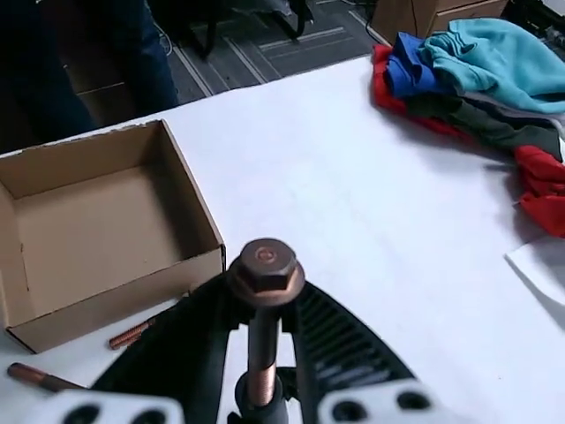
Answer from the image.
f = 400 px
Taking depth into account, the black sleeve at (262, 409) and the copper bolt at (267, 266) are 8.0 cm apart.
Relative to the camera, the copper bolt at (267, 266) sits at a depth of 11.3 cm.
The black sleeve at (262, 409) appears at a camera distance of 16.1 cm.
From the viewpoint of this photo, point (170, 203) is 38.2 cm away.
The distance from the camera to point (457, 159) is 46.2 cm.
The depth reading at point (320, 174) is 42.7 cm.
